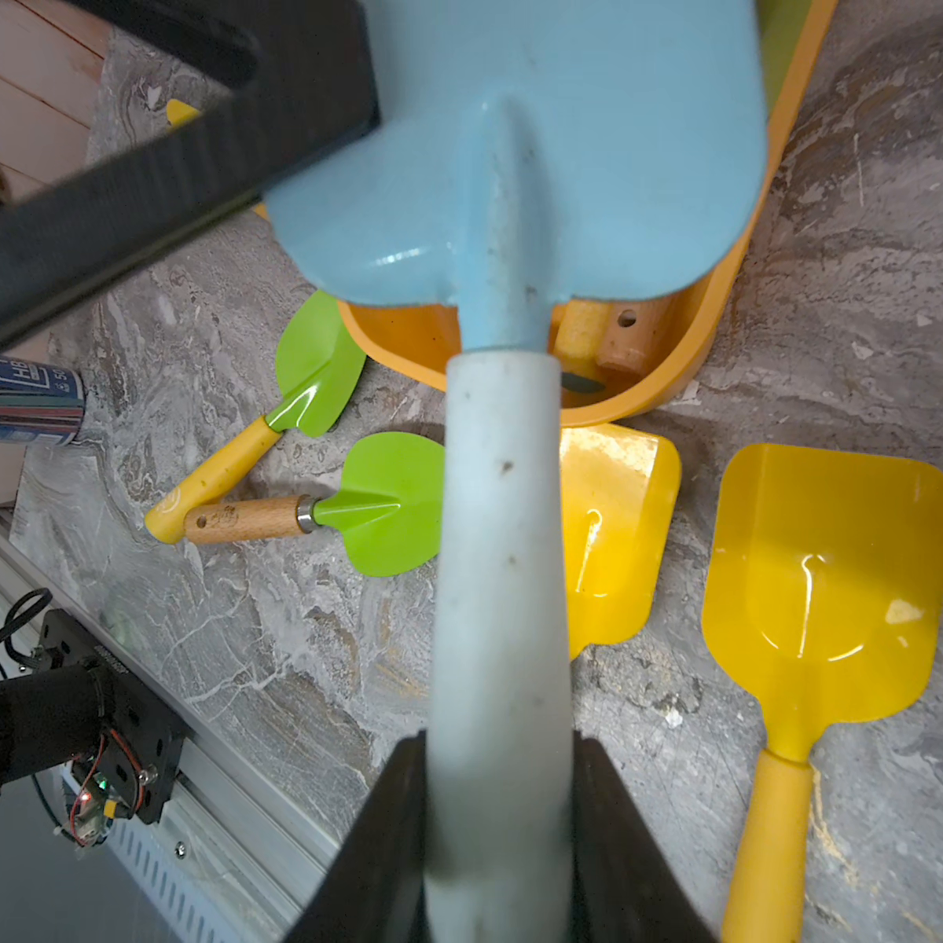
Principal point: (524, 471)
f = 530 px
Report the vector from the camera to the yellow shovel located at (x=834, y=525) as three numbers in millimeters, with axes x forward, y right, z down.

182, 115, 19

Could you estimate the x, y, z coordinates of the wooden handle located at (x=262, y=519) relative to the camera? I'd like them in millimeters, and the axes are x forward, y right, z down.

302, -137, 29

